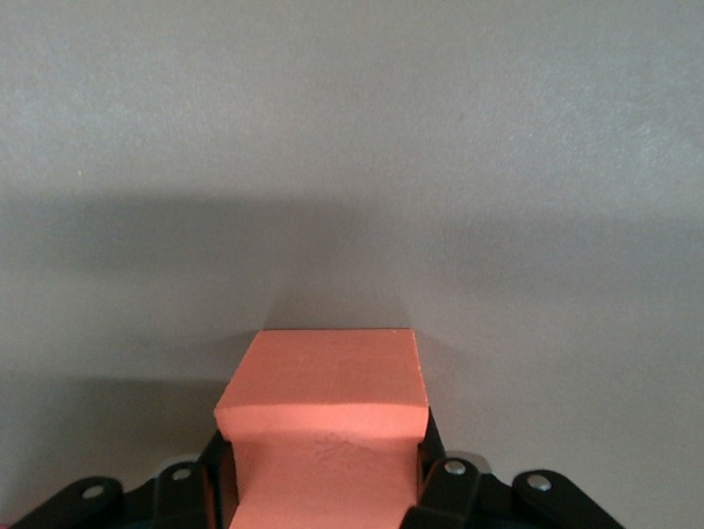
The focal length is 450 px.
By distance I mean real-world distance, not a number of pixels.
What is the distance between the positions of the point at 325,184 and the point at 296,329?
5.9 cm

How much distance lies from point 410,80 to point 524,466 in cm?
16.3

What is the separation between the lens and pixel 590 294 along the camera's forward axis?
17.3 centimetres

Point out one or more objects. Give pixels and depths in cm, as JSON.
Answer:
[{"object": "held block", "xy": [324, 428], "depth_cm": 13.2}]

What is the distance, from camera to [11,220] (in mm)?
183

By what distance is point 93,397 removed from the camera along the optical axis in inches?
7.70

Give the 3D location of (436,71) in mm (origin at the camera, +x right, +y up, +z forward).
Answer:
(30, 70, 161)

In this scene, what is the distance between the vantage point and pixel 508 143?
0.538ft

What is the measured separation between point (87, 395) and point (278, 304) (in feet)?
0.31

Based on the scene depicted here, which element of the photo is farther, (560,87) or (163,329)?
(163,329)

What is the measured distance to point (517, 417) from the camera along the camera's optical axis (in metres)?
0.18

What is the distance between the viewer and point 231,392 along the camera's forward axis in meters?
0.14

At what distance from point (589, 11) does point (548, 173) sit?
0.187 feet

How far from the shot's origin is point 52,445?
202mm

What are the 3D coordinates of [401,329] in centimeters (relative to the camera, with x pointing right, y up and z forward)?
(2.0, -2.6, 17.9)

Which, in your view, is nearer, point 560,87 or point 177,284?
point 560,87

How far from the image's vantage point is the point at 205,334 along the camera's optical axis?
186mm
